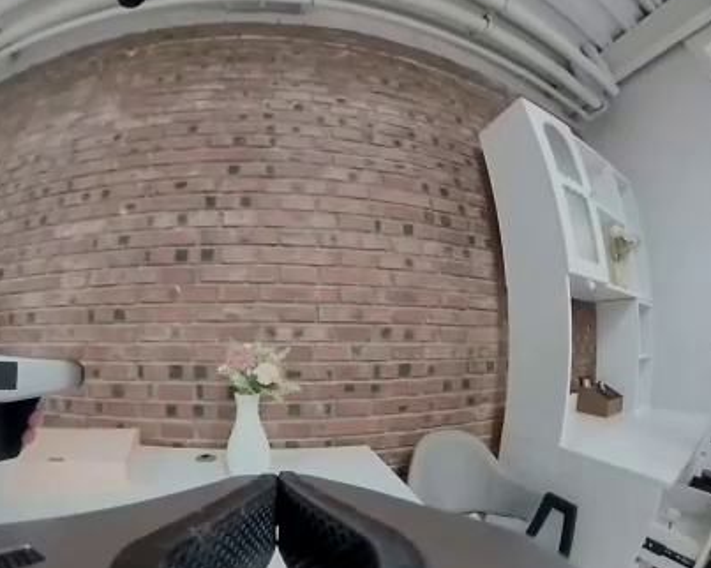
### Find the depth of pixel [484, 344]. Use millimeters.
about 1016 millimeters

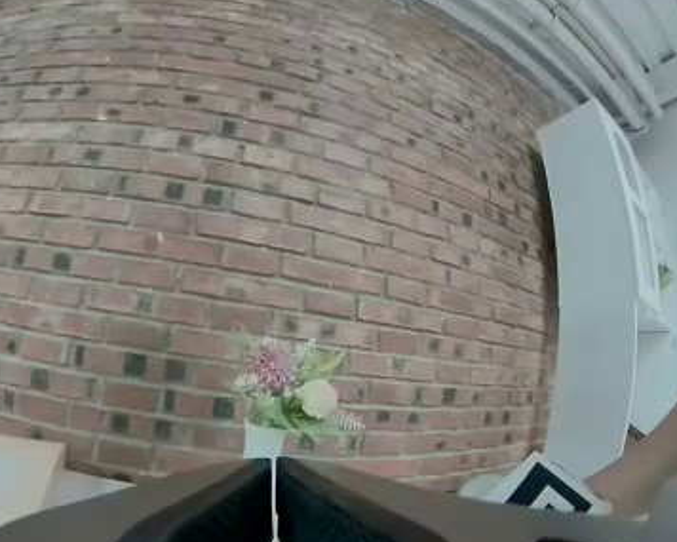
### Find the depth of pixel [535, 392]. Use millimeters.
about 861 millimeters

